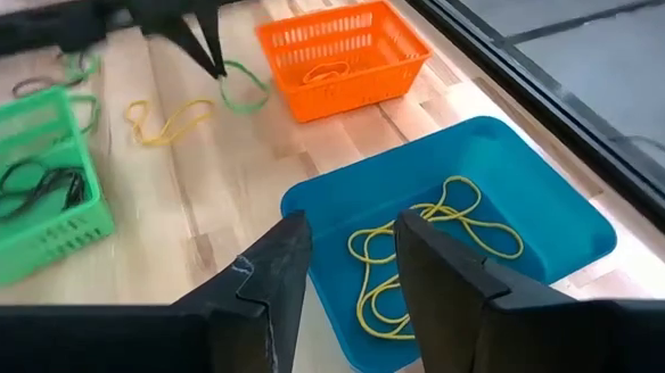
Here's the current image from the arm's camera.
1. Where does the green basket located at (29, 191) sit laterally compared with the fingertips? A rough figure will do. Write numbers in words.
Left two hundred seventy-five millimetres.
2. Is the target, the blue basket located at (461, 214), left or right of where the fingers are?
Right.
